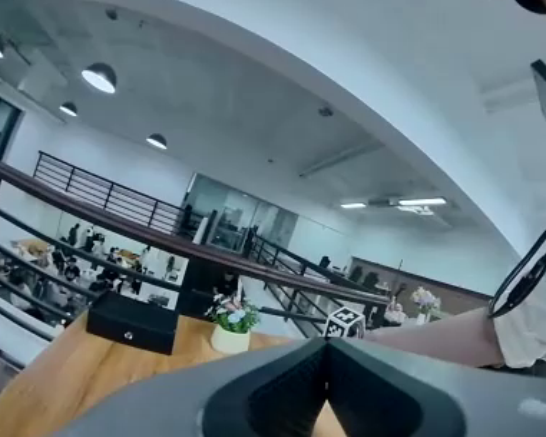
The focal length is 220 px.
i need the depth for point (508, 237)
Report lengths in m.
1.83 metres

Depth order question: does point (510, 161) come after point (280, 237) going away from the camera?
no

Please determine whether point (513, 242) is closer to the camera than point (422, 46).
no

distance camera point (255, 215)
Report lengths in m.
6.43 metres

